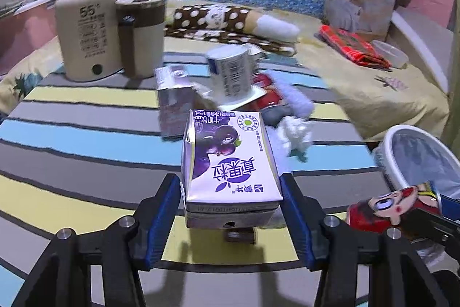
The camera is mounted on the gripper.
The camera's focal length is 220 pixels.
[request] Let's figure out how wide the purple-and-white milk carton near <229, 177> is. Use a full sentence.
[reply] The estimated width of the purple-and-white milk carton near <229, 177> is 0.050 m.
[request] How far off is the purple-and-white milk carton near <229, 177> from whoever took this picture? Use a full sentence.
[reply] Measured from the camera, the purple-and-white milk carton near <229, 177> is 0.112 m away.
